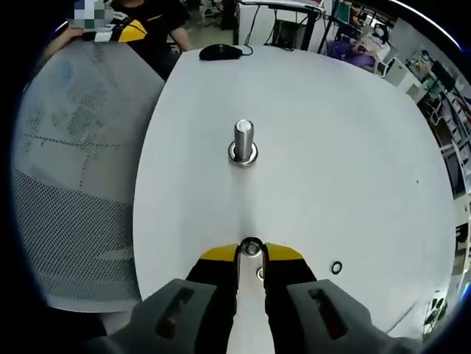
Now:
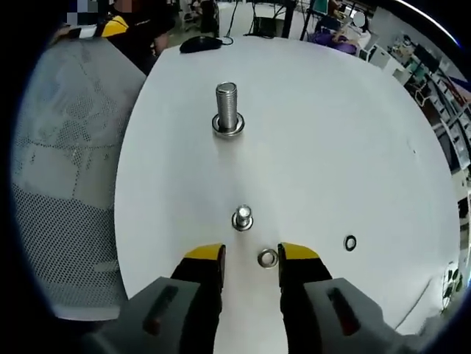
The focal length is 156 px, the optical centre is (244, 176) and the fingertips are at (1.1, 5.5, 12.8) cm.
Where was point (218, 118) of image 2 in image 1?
[234, 147]
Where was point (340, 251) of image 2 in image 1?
[326, 272]
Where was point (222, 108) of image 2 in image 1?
[239, 143]
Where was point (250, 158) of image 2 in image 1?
[260, 188]
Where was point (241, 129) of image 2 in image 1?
[255, 159]
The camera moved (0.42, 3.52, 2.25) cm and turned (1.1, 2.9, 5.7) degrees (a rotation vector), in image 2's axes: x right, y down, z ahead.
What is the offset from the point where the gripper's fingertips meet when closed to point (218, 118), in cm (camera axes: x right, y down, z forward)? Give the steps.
In image 1: (234, 147)
Lens distortion: too large to triangulate
Estimated depth ≈ 16.2 cm
Right of the camera ≈ -2.9 cm
Down from the camera ≈ -6.4 cm
Offset = (right, down, depth) − fingertips = (-2.9, -6.4, 16.2) − (1.1, 5.5, 12.8) = (-4.0, -11.9, 3.4) cm
If I closed now, would that point be between the fingertips? no
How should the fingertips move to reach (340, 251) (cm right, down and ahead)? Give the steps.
In image 1: (326, 272)
Lens distortion: too large to triangulate
Estimated depth ≈ 13.5 cm
Right of the camera ≈ 10.6 cm
Down from the camera ≈ 8.3 cm
Offset = (right, down, depth) − fingertips = (10.6, 8.3, 13.5) − (1.1, 5.5, 12.8) = (9.5, 2.8, 0.7) cm
If I closed now, would that point be between the fingertips? no
